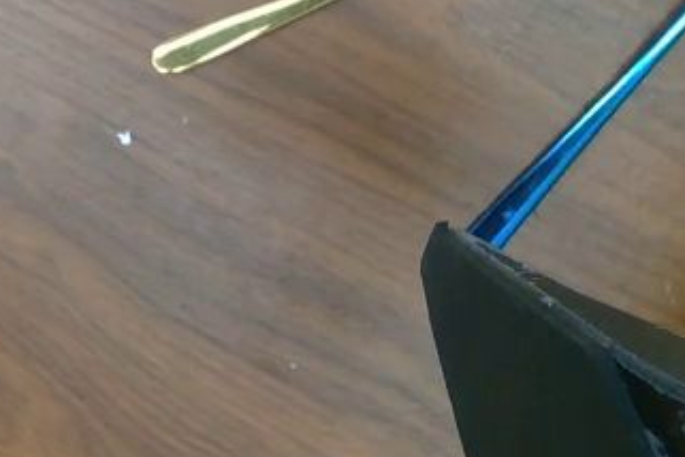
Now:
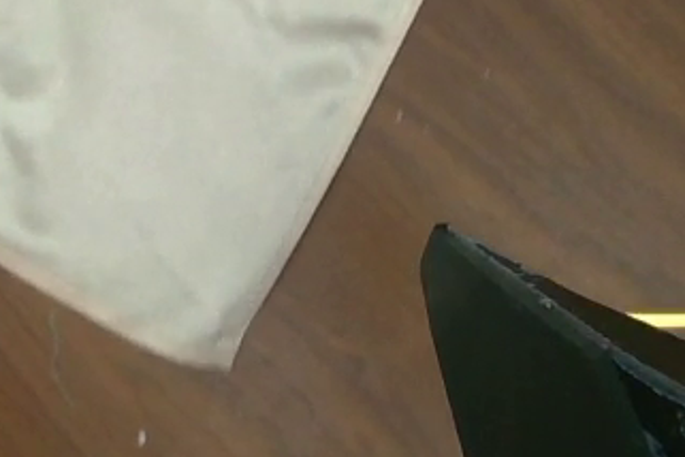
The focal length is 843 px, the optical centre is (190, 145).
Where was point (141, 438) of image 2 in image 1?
out of view
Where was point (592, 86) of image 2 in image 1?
out of view
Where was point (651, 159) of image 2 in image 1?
out of view
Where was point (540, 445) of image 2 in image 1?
on the gripper
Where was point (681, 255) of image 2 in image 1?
out of view
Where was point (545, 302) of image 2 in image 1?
on the gripper
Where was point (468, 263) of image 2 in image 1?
on the gripper
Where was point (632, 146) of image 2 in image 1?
out of view
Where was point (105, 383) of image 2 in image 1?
out of view
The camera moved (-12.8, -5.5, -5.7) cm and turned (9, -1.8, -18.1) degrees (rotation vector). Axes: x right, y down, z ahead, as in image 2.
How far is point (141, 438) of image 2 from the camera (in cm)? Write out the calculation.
Match in image 1: out of view, so can't triangulate
Estimated depth: about 36.2 cm
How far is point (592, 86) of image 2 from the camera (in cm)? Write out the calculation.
Match in image 1: out of view, so can't triangulate
Estimated depth: about 32.3 cm
